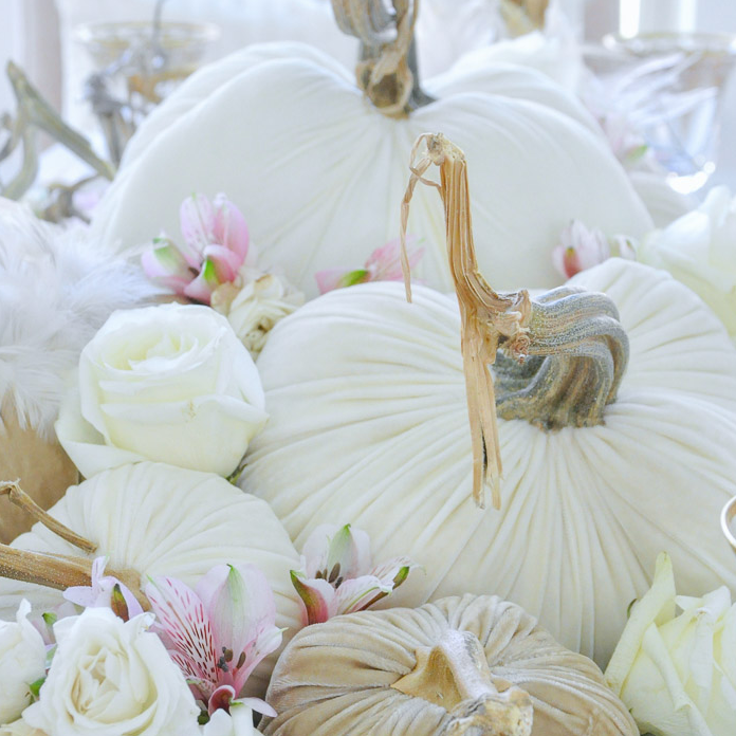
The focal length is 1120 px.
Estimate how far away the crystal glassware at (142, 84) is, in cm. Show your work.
Endpoints: (213, 30), (109, 161)
Actual size: about 16.5 cm
Size in pixels = sqrt((213 - 109)^2 + (161 - 30)^2) = 167 px
Depth = focal length * actual size / size in pixels = 1120 * 16.5 / 167 = 110.7 cm
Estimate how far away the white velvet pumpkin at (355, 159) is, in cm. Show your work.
Endpoints: (131, 141), (653, 228)
Actual size: about 31.5 cm
Size in pixels = sqrt((653 - 131)^2 + (228 - 141)^2) = 529 px
Depth = focal length * actual size / size in pixels = 1120 * 31.5 / 529 = 66.7 cm
